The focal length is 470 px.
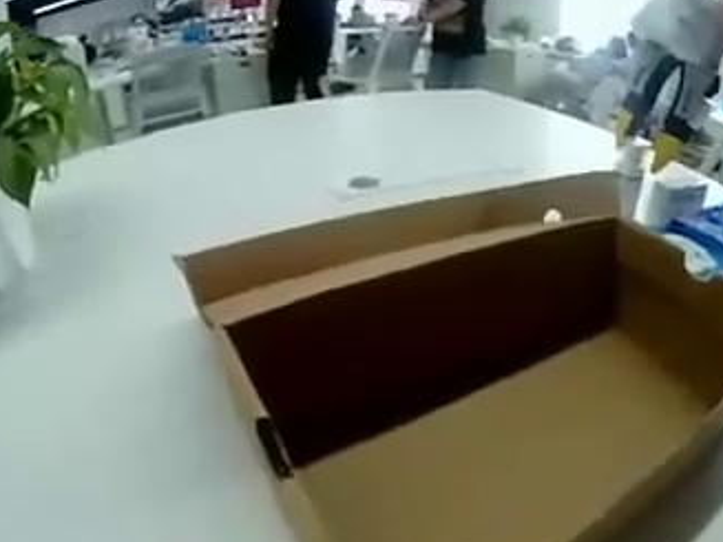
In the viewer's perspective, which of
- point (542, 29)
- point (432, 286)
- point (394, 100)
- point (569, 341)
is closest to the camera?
point (432, 286)

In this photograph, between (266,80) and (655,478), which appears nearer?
(655,478)

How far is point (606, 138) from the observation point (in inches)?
34.78

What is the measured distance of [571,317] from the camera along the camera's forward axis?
12.80 inches

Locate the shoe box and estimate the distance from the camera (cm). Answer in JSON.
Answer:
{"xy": [507, 392], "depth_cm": 27.7}

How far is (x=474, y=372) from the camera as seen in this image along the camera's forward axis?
11.50 inches

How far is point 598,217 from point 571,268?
43 millimetres

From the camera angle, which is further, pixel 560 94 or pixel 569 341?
pixel 560 94

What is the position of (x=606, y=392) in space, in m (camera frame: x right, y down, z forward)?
(0.164, 0.076, 0.273)

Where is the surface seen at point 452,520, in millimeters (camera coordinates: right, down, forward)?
(45, 121, 203)

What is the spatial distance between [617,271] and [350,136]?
567 millimetres

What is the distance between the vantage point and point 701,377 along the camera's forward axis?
0.861ft

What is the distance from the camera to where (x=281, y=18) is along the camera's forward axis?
2.45 metres

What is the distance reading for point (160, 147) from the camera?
82.9cm

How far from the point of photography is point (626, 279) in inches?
12.46

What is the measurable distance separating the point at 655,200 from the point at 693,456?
38.0 cm

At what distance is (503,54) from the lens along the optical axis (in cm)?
370.7

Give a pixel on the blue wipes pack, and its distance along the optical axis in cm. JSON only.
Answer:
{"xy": [719, 237], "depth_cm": 40.7}

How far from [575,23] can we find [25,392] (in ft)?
18.71
